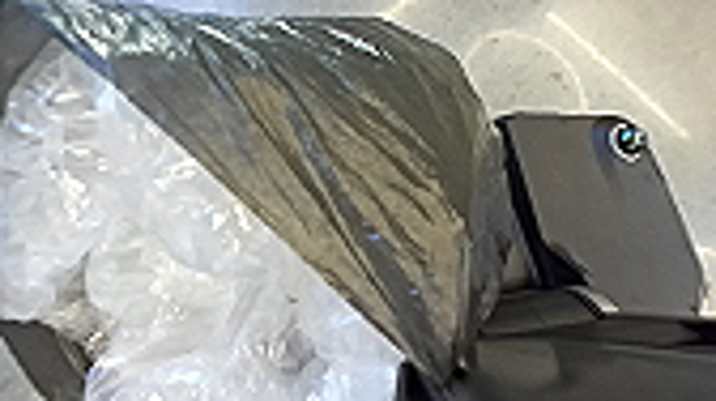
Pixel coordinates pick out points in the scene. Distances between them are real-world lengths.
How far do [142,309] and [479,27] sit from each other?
0.967 meters

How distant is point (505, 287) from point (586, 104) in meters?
0.665

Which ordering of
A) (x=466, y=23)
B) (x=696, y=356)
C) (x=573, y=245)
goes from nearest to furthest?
(x=696, y=356)
(x=573, y=245)
(x=466, y=23)

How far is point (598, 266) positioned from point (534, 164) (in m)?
0.156

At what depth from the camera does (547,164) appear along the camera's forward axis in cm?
53.9

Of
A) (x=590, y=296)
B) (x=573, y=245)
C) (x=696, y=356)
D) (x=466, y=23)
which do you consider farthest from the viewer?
(x=466, y=23)

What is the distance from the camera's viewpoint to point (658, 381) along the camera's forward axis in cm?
14.6

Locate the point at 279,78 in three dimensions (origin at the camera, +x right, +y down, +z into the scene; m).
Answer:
(-0.030, -0.046, 0.147)

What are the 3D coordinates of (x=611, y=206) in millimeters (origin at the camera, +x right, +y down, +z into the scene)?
(353, 9, 540)

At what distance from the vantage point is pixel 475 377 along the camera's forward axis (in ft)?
0.466

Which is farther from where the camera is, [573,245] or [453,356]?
[573,245]

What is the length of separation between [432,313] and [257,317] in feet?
0.223

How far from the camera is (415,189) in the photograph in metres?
0.139

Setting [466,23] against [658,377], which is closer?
[658,377]

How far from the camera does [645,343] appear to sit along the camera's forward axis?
19.6cm

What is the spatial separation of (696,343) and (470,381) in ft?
0.571

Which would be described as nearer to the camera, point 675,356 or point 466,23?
point 675,356

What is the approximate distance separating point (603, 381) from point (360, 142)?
130mm

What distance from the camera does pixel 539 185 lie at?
525mm

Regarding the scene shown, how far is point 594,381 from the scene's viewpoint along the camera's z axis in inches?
5.86

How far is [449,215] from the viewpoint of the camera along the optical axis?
5.44 inches

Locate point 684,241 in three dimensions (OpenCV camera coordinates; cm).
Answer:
(46.3, 5.7, 55.0)

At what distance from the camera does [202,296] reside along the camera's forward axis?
0.488 ft
